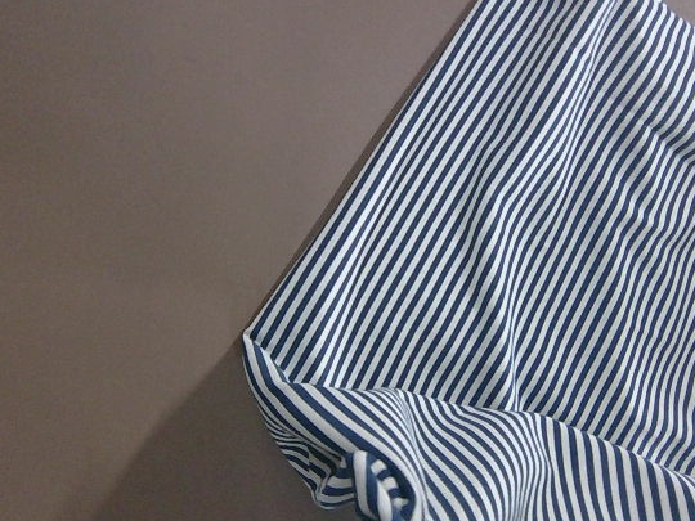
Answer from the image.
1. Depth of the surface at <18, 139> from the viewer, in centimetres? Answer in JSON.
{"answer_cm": 26.5}
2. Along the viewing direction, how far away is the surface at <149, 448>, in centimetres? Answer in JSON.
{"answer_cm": 26.9}
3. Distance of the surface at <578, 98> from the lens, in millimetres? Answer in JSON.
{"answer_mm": 321}
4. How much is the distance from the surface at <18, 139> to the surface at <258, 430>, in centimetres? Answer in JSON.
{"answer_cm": 16.8}
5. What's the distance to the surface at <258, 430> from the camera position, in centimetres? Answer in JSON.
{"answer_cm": 27.8}
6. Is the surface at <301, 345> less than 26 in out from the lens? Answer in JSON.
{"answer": true}
